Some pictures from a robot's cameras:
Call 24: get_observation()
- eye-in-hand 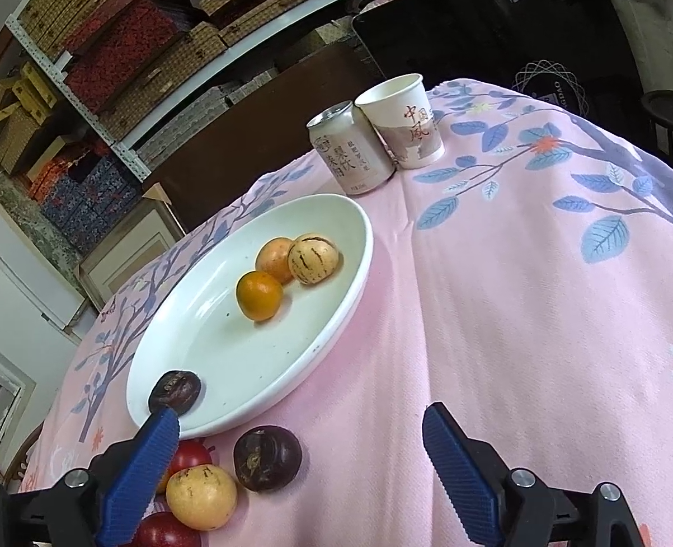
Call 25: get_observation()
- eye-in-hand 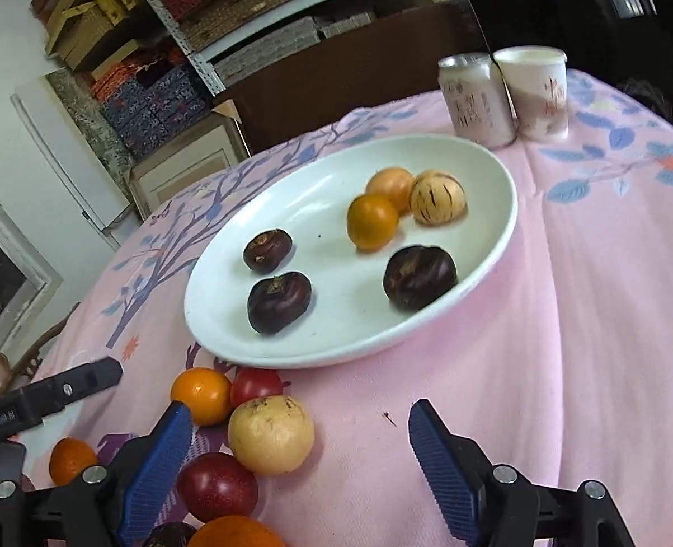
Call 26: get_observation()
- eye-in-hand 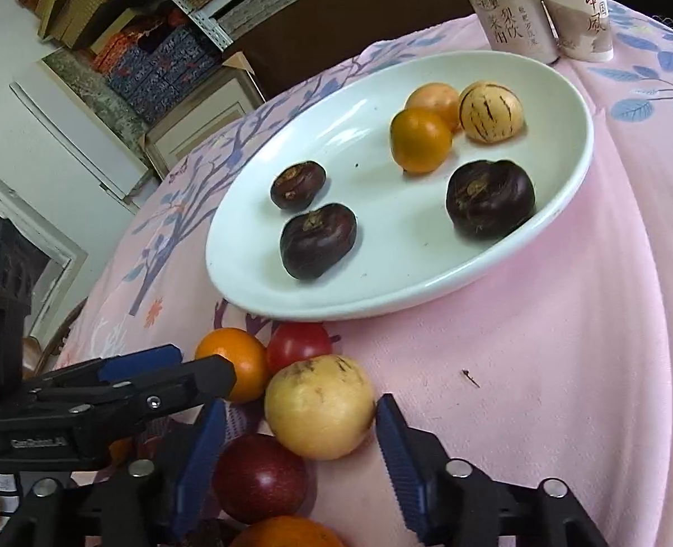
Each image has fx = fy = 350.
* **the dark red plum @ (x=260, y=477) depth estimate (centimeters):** 10.3
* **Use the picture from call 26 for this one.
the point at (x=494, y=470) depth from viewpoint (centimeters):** 9.3
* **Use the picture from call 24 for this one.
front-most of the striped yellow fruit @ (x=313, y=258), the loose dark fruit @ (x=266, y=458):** loose dark fruit
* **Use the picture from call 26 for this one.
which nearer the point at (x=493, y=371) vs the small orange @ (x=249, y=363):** point at (x=493, y=371)
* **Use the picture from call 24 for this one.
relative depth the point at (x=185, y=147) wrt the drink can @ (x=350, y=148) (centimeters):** 75.0
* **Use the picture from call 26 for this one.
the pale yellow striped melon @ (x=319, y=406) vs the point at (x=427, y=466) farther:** pale yellow striped melon @ (x=319, y=406)
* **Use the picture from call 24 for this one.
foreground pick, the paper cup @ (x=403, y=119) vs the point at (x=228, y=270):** paper cup @ (x=403, y=119)
